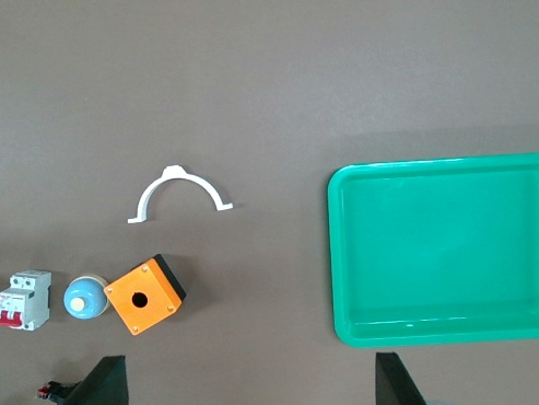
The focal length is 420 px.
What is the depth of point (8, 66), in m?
0.598
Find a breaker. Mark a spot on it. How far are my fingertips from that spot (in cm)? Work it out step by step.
Where the fingertips would meet: pixel (251, 361), depth ≈ 16.4 cm
Breaker: pixel (22, 310), depth ≈ 57.1 cm
Forward = object depth − fingertip depth = 57.1 − 16.4 = 40.7 cm
Right of the fingertips ≈ -33.9 cm
Down from the fingertips ≈ 8.0 cm
Distance = √(forward² + right² + down²) = √(40.7² + (-33.9)² + 8.0²) = 53.6 cm
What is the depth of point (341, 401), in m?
0.649
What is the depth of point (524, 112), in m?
0.590
